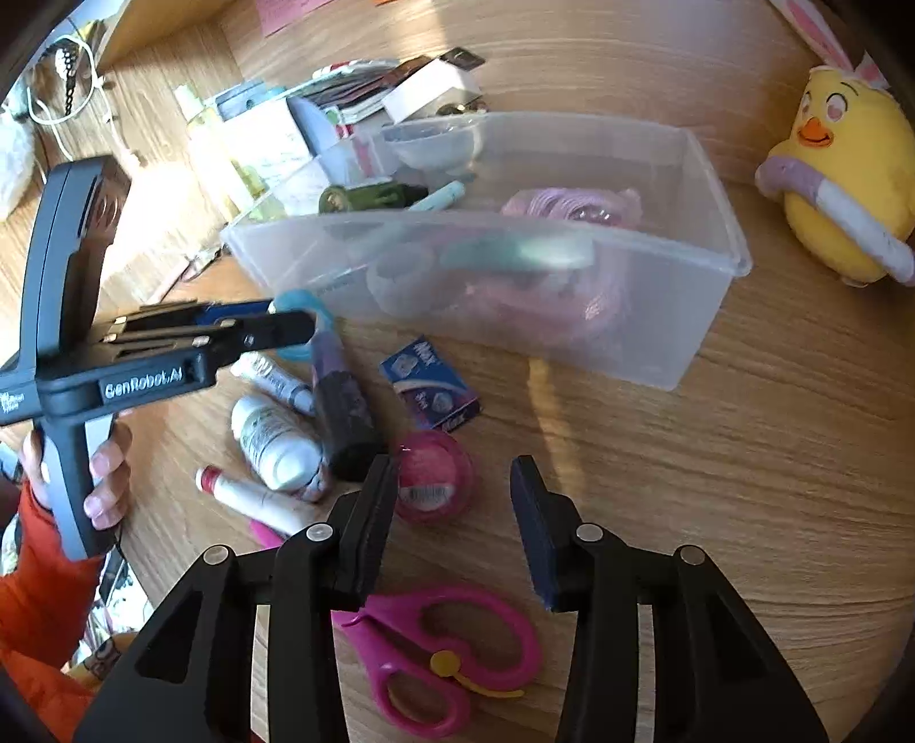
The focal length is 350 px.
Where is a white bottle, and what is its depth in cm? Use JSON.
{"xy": [275, 440], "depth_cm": 13.0}
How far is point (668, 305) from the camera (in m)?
0.099
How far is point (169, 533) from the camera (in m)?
0.144
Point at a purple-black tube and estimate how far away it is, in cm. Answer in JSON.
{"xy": [343, 400], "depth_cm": 13.9}
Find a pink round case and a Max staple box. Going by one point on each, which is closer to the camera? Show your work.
Pink round case: pixel (432, 478), depth ≈ 12.1 cm
Max staple box: pixel (432, 386), depth ≈ 15.5 cm
Compare the depths: 12.1 < 15.5
Closer to the camera: pink round case
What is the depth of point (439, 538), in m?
0.123
